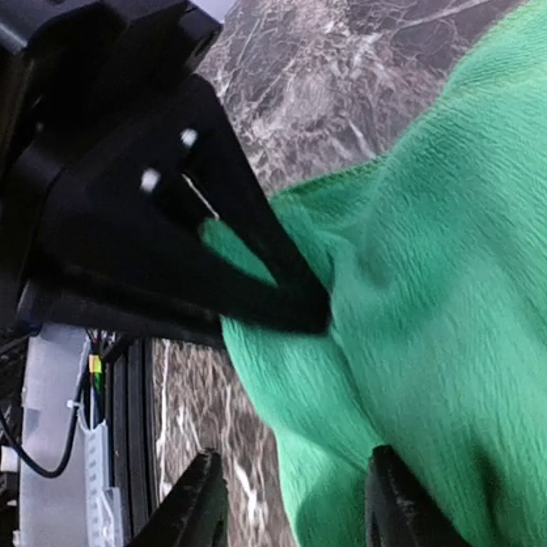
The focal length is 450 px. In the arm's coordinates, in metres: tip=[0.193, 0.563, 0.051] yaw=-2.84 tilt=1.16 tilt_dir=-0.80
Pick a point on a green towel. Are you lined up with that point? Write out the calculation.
Green towel: pixel (521, 266)
Where the gripper would land if lowered vertically: (345, 467)
Offset right in the image ≈ 0.054 m
Offset up in the image ≈ 0.036 m
Image right, in the arm's axes = (cos(yaw), sin(yaw)) = (cos(-2.84), sin(-2.84)) = (-0.955, -0.297)
Image up, in the arm's axes = (-sin(yaw), cos(yaw)) = (0.297, -0.955)
Move = offset right × image right + offset up × image up = 0.054 × (-0.955, -0.297) + 0.036 × (0.297, -0.955) = (-0.041, -0.050) m
Target = tip + move = (0.193, 0.563) + (-0.041, -0.050) = (0.152, 0.513) m
Distance to move = √((-0.041)² + (-0.050)²) = 0.065 m
Lined up (within 0.02 m)? 0.065 ≥ 0.02, so no
